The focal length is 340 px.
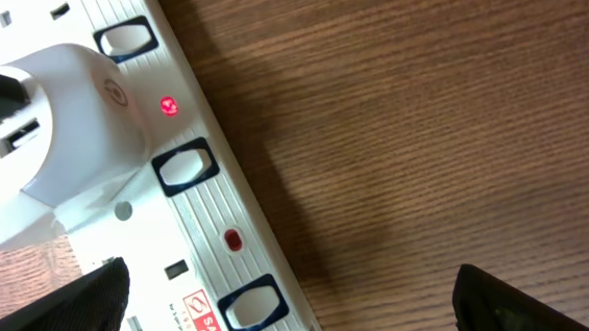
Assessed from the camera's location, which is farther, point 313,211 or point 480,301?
point 313,211

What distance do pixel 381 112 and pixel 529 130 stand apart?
0.172 ft

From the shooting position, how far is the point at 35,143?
8.8 centimetres

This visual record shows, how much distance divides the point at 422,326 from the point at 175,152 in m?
0.11

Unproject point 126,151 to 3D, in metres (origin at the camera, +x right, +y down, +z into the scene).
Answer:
(-0.050, -0.004, 0.101)

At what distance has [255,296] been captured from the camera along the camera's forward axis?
114 mm

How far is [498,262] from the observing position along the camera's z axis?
0.12 meters

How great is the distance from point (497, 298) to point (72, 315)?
9.3 centimetres

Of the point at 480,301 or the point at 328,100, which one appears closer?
the point at 480,301

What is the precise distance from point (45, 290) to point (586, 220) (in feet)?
0.72

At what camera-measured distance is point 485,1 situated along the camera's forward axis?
12.4 centimetres

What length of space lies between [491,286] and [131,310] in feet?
0.37

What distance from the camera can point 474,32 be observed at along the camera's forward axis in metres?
0.12

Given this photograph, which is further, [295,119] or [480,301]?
[295,119]

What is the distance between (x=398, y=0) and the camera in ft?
0.42

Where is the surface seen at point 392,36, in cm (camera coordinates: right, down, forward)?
(3.8, -5.0, 13.0)

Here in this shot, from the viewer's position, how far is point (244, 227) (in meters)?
0.12

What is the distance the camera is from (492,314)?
7.9cm

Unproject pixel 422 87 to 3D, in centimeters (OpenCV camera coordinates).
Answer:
(4.9, -3.0, 12.8)

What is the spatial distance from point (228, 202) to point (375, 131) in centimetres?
6.1

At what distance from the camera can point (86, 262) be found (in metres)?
0.12
